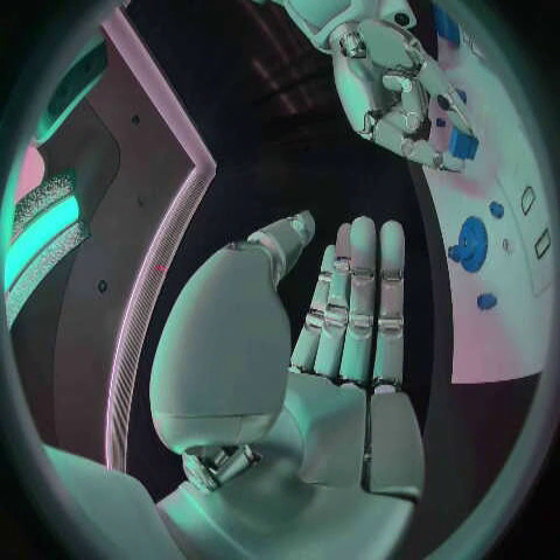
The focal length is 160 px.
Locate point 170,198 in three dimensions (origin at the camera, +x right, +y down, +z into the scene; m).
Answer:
(-1.064, -0.619, 1.196)

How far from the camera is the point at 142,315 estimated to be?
100.7cm

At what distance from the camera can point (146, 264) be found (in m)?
1.05

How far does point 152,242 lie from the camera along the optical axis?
3.566 ft

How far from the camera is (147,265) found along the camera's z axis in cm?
105.2

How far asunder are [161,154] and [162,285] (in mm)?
1022

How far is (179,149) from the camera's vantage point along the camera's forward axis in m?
1.20

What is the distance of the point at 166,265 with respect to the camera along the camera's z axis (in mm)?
1163

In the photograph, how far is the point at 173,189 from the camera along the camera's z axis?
1.20 metres

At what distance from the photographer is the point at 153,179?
3.422 ft

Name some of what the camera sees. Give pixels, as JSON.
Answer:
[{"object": "small blue block", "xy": [462, 145]}]

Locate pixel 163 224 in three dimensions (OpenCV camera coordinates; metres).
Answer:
(-1.074, -0.402, 1.148)
